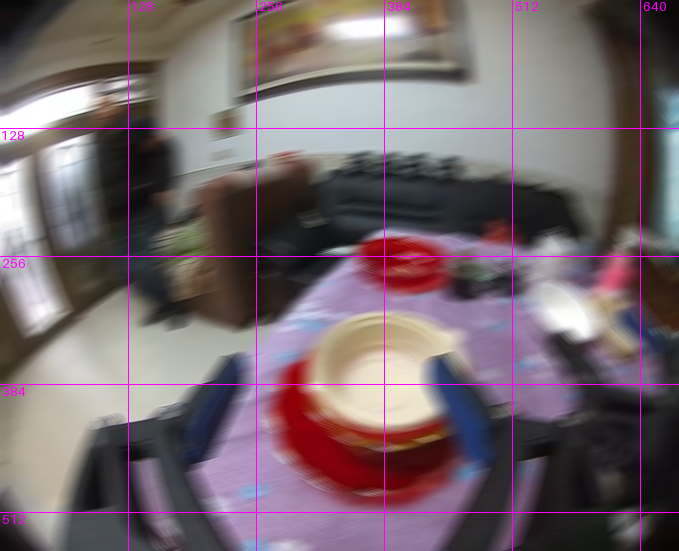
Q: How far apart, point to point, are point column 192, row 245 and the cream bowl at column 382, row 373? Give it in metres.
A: 1.90 m
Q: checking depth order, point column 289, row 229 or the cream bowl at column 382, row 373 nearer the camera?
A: the cream bowl at column 382, row 373
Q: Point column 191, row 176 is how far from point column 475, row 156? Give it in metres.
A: 2.69 m
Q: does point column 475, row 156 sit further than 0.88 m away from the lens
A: yep
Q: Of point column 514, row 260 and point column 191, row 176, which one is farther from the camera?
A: point column 191, row 176
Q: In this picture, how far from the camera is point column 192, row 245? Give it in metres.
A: 1.73 m
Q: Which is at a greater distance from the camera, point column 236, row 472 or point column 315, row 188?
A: point column 315, row 188
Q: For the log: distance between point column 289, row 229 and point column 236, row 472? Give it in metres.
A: 1.42 m
